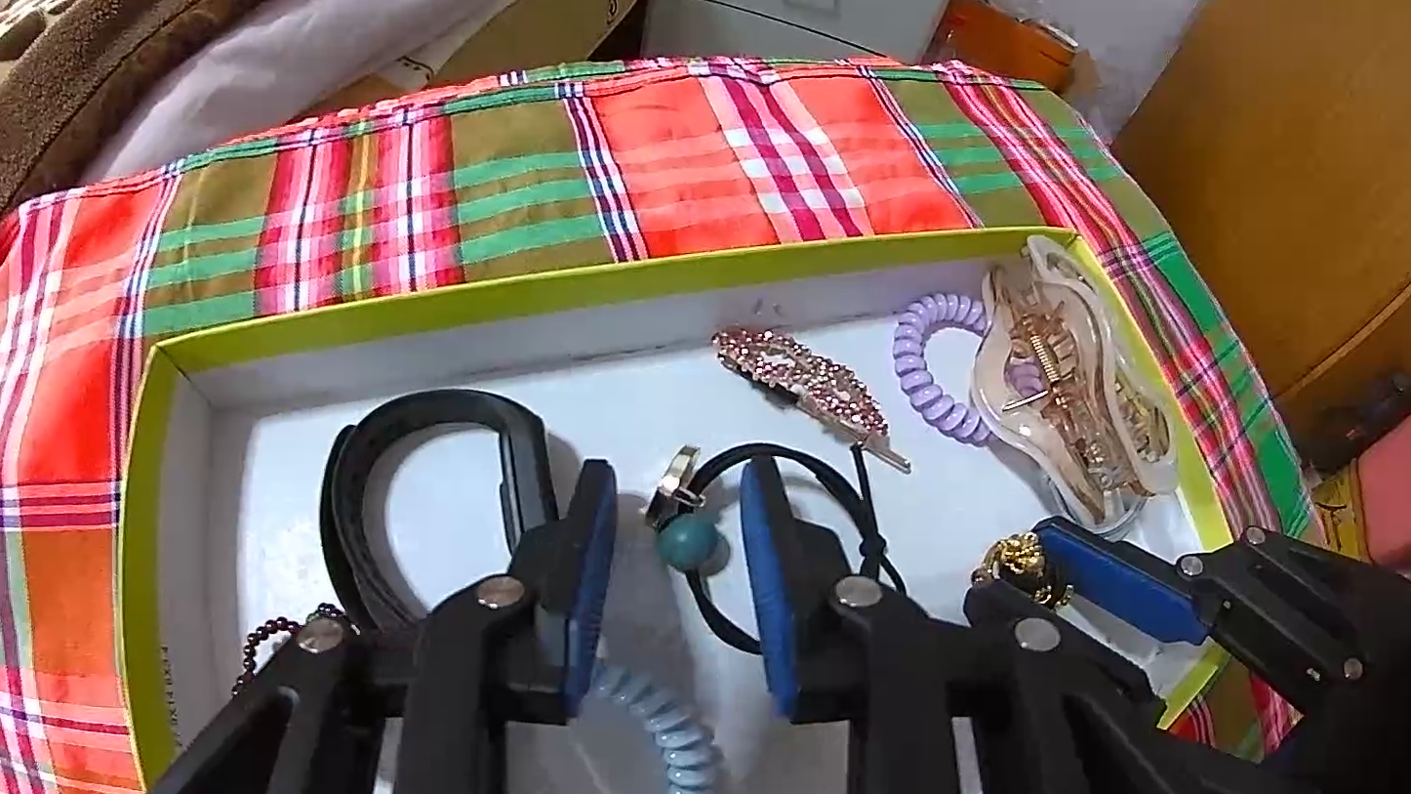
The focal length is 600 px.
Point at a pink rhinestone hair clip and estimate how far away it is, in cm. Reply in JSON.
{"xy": [802, 384], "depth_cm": 15.5}
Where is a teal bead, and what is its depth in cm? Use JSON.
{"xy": [687, 542], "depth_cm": 12.2}
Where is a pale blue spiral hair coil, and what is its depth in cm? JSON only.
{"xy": [626, 784], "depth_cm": 9.8}
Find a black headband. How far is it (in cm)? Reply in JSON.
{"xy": [412, 462], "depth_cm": 13.1}
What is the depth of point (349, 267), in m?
0.155
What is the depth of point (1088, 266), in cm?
16.9
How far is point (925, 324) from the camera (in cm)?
17.0
